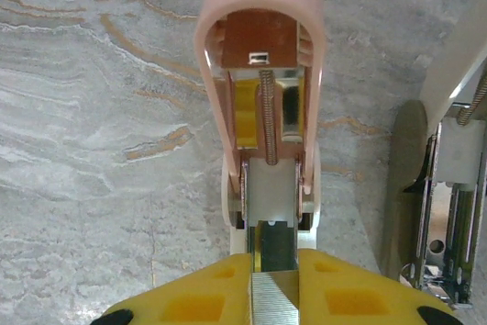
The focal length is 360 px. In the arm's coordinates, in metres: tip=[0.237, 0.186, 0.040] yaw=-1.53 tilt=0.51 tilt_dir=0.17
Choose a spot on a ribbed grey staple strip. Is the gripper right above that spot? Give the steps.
Ribbed grey staple strip: pixel (274, 289)
Spot straight below the gripper: (274, 270)
Error right in the picture ≈ 0.000 m
Error up in the picture ≈ -0.005 m
Picture right, in the arm's axes = (cos(yaw), sin(yaw)) = (cos(-1.53), sin(-1.53)) = (0.041, -0.999)
Picture up, in the arm's axes = (-sin(yaw), cos(yaw)) = (0.999, 0.041)
Move = error right × picture right + error up × picture up = 0.000 × (0.041, -0.999) + (-0.005) × (0.999, 0.041) = (-0.005, 0.000) m
Goal = tip + move = (0.237, 0.186) + (-0.005, 0.000) = (0.232, 0.186) m
Distance to move = √((-0.005)² + 0.000²) = 0.005 m
Lined up (within 0.02 m)? 0.005 < 0.02, so yes
